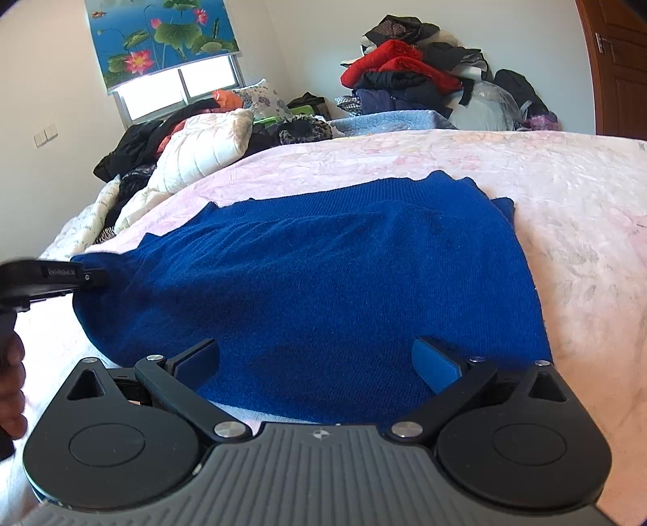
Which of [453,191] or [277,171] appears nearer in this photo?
[453,191]

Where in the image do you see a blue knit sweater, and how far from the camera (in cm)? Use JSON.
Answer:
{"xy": [324, 274], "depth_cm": 20.0}

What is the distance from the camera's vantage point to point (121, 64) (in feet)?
4.651

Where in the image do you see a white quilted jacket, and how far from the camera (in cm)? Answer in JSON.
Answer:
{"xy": [202, 149], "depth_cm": 70.7}

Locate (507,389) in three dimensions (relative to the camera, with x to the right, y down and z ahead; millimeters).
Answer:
(56, 35, 72)

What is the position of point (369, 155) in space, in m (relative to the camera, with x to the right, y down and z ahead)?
(0.079, -0.184, 0.453)

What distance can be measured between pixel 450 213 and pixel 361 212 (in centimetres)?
8.3

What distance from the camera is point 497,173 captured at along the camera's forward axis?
0.969 ft

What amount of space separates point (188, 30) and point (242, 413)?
2739mm

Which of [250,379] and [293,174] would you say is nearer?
[250,379]

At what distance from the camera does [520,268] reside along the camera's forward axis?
0.470ft

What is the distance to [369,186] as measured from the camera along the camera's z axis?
1.050 ft

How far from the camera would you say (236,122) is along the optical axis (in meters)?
0.731

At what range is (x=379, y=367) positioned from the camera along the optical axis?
0.422 ft

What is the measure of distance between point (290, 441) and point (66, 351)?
345 mm

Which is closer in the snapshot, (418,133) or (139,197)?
(418,133)

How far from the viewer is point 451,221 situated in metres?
0.205

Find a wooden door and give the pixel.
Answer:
[619,60]

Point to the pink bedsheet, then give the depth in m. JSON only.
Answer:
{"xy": [566, 194], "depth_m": 0.222}

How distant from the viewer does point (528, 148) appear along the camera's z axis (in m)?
0.344

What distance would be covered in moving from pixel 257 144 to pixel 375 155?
1.511 feet
